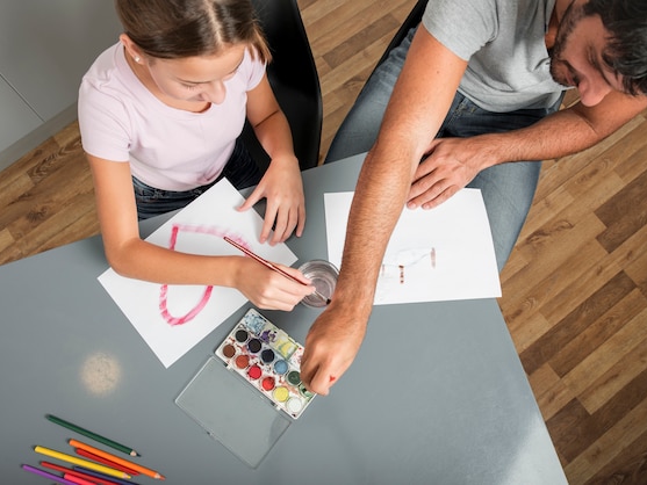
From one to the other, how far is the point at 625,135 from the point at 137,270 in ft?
5.86

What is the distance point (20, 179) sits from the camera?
1.84 m

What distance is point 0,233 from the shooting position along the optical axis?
70.2 inches

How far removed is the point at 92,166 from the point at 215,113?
0.25 metres

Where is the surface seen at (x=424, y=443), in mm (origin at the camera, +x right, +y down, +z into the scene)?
(160, 320, 848)

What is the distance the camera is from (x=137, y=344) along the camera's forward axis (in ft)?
2.84

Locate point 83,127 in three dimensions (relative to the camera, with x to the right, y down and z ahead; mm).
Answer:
(-413, -198, 900)

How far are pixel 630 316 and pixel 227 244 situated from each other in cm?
146

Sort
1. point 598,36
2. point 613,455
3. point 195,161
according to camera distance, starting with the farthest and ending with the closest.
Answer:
point 613,455 > point 195,161 > point 598,36

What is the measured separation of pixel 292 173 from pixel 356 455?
50cm

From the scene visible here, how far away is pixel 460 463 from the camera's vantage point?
84cm

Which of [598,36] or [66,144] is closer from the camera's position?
[598,36]

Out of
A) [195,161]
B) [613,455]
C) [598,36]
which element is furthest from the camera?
[613,455]

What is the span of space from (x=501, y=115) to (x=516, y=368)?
2.31 ft

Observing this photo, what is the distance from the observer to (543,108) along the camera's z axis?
1.33 m

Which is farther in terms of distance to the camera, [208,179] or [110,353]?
[208,179]

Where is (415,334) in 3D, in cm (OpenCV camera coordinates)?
(15, 15, 90)

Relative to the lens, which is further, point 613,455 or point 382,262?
point 613,455

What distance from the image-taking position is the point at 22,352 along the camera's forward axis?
86 cm

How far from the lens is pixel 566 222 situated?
1.84 meters

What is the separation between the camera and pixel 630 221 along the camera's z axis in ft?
6.05

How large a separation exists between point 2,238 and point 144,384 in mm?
1248

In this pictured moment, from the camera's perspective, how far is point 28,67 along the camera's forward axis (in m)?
1.58
